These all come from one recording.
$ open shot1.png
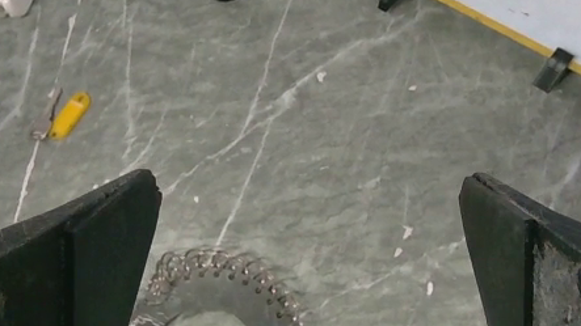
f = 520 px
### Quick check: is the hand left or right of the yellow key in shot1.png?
right

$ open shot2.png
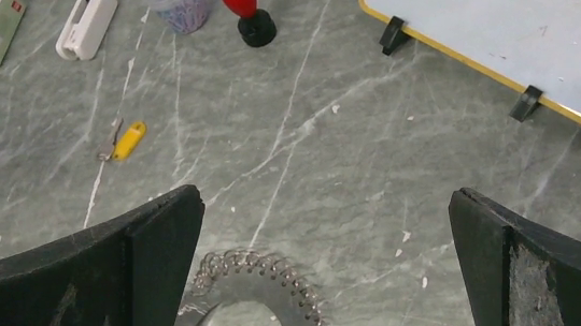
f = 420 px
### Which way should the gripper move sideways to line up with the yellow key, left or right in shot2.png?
left

